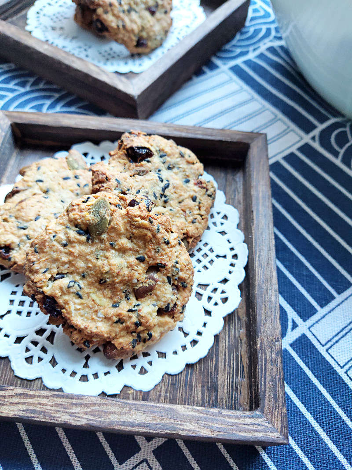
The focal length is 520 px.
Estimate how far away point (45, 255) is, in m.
0.198
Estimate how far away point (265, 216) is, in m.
0.237
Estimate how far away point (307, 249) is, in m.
0.260
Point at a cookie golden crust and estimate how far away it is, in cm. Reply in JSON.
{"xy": [110, 274], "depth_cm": 20.0}
